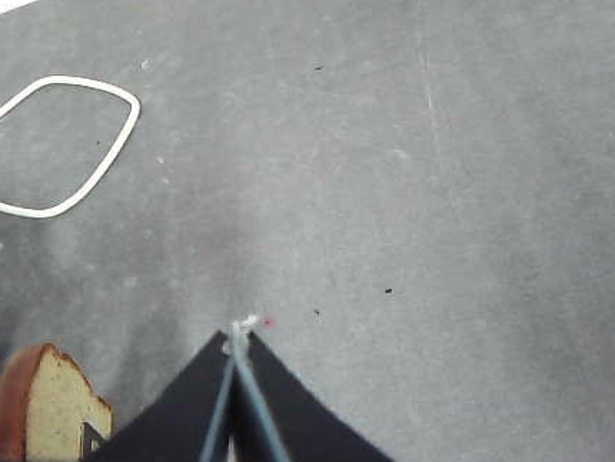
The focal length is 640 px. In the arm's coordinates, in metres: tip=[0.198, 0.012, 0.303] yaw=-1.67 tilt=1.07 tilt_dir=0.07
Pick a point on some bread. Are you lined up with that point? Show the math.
Bread: at (49, 409)
Going straight down, the gripper lands: below the image
Error right in the image ≈ -0.153 m
Error up in the image ≈ 0.067 m
Image right, in the arm's axes = (cos(yaw), sin(yaw)) = (cos(-1.67), sin(-1.67)) = (-0.099, -0.995)
Image up, in the arm's axes = (-sin(yaw), cos(yaw)) = (0.995, -0.099)
Move = error right · image right + error up · image up = -0.153 · (-0.099, -0.995) + 0.067 · (0.995, -0.099) = (0.082, 0.146) m
Goal = tip + move = (0.198, 0.012) + (0.082, 0.146) = (0.280, 0.158) m
Length of the move = √(0.082² + 0.146²) = 0.167 m
Lined up (within 0.02 m)? 0.167 ≥ 0.02, so no
